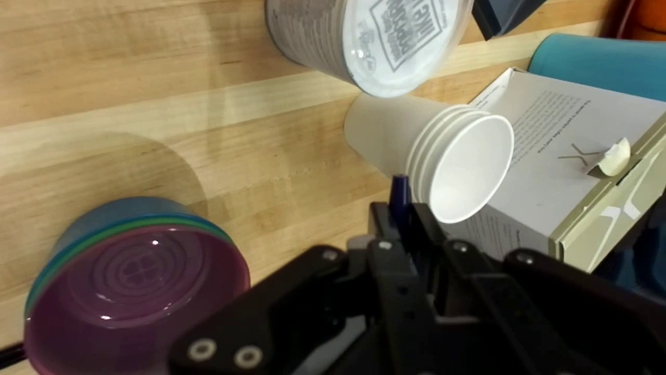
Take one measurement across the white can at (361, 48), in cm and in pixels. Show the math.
Actual size ≈ 10.8 cm
Opposite edges: (279, 48), (452, 48)
Size in the image = 452 - 279 = 173 px
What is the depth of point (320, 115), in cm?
30.2
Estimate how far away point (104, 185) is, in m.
0.24
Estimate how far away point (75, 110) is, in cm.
21.1
